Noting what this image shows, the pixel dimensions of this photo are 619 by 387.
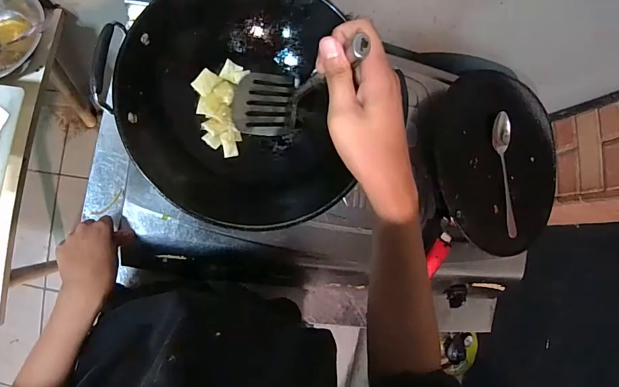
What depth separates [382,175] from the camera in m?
0.312

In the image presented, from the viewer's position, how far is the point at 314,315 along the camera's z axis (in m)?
0.688

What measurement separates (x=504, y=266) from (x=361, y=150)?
51.9cm

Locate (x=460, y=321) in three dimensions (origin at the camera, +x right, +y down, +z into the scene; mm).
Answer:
(329, 261, 808)

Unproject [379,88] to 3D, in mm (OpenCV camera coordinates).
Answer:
(54, -75, 298)

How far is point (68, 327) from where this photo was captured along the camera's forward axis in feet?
1.179

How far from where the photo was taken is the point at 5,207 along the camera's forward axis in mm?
554

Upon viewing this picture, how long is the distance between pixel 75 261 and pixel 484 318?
0.796 m

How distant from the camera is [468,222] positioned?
619 mm

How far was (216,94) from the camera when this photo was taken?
0.515 meters

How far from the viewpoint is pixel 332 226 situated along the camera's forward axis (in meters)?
0.576

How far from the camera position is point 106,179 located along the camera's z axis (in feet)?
1.956

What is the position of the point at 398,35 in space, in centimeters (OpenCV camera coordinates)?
(16.2, -26.0, 66.4)

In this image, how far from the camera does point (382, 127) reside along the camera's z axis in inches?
11.87
